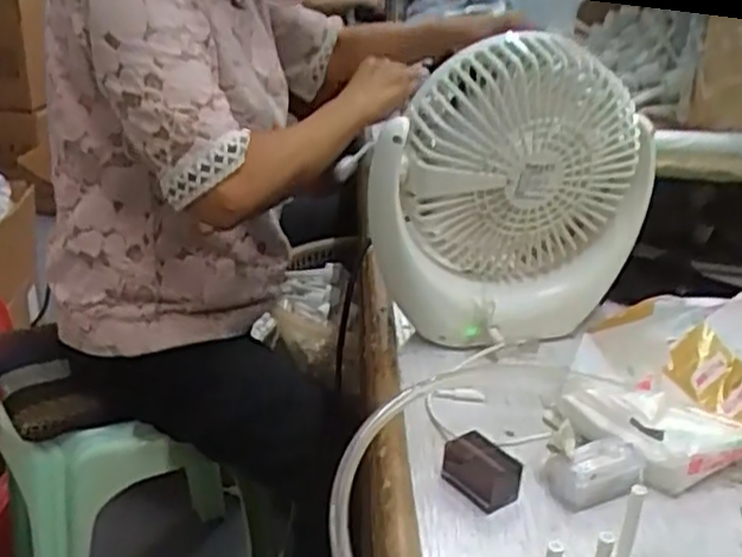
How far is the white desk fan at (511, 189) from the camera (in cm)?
57.8
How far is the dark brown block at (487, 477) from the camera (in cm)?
43.1
